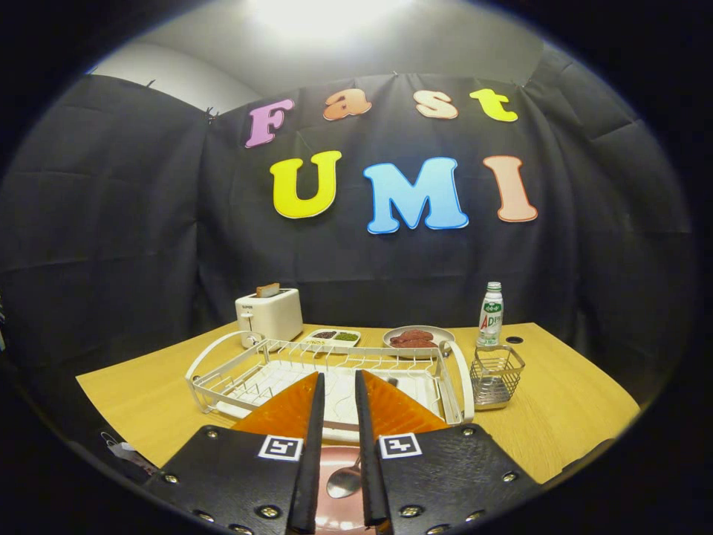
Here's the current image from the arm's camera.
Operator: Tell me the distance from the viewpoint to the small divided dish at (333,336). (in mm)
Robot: 678 millimetres
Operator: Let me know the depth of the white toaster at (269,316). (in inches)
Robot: 22.7 inches
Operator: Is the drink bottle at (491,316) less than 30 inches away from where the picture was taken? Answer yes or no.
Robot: yes
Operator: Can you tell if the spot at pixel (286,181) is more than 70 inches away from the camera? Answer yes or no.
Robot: no
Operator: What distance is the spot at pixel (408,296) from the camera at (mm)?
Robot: 809 millimetres
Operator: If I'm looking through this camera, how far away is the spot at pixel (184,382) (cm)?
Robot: 37.2 centimetres
